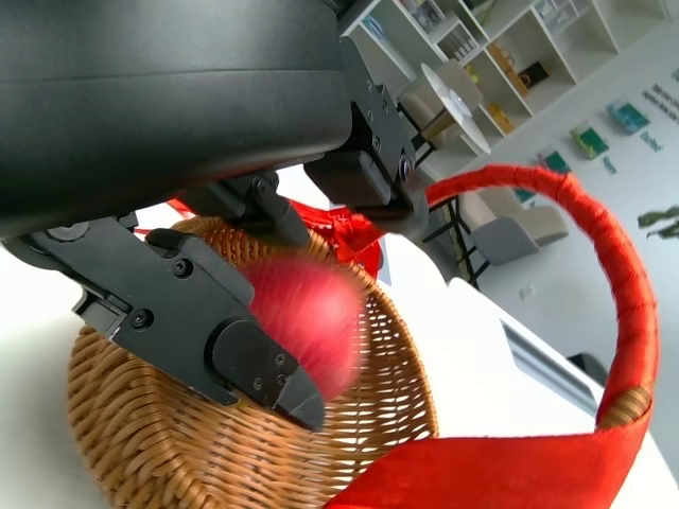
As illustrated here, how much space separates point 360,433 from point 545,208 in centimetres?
279.3

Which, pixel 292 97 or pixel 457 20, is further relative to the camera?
pixel 457 20

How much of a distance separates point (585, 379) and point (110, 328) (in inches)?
38.58

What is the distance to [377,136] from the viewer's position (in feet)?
0.429

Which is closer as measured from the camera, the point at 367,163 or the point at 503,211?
the point at 367,163

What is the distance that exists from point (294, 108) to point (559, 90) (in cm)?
395.6

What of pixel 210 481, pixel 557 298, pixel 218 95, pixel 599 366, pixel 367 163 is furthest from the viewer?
pixel 557 298

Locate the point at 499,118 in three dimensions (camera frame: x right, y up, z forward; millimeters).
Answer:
(1335, 1185, 3635)

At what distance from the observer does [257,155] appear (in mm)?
76

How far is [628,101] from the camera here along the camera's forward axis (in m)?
2.901

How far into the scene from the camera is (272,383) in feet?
0.362

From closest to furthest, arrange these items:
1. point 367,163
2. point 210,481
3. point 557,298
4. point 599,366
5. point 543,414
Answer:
1. point 367,163
2. point 210,481
3. point 543,414
4. point 599,366
5. point 557,298

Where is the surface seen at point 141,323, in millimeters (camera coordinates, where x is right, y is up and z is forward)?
(-42, -15, 87)

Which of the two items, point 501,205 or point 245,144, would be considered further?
point 501,205

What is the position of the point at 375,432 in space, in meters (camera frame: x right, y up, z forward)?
(0.019, -0.113, 0.266)

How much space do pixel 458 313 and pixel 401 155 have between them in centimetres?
46.9

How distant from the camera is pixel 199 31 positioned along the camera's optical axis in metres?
0.062

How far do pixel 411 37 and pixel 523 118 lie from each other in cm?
118.3

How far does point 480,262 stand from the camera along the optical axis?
3149mm

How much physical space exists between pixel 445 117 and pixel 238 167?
2.851 metres

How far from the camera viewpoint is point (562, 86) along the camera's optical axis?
3.370 metres

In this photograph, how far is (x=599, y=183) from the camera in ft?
9.160

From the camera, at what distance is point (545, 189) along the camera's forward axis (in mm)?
155
